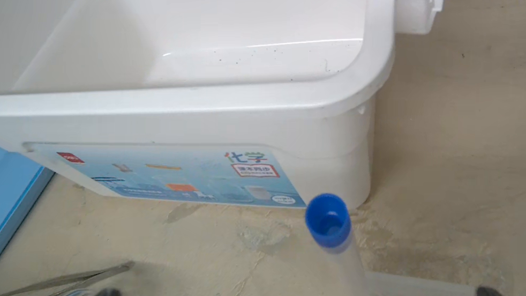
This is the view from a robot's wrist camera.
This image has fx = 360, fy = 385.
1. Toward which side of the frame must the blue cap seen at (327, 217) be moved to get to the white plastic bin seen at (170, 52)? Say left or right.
Left.
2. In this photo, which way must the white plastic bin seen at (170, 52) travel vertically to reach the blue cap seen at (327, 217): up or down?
Down.
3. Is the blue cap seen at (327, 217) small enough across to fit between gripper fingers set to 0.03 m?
Yep.
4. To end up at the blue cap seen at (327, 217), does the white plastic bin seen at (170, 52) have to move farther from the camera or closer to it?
Closer.
